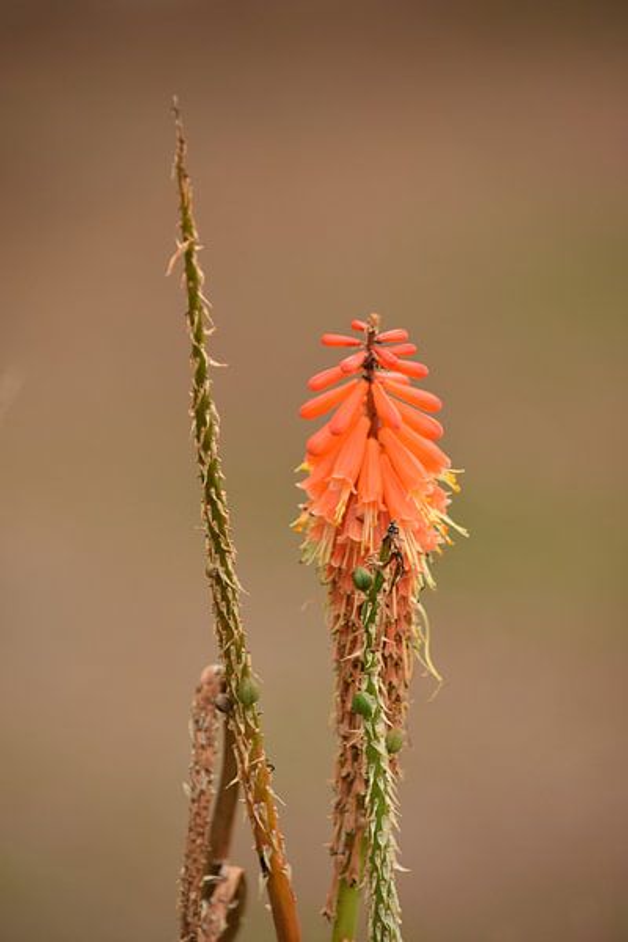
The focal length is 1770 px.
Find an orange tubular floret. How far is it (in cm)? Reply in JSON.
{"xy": [371, 474], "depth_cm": 69.2}
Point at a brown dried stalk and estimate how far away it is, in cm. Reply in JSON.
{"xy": [211, 831], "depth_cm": 71.1}
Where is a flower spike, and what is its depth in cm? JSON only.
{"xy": [346, 540], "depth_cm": 69.4}
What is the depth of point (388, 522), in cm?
69.5
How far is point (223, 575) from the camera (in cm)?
64.6
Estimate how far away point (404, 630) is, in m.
0.706
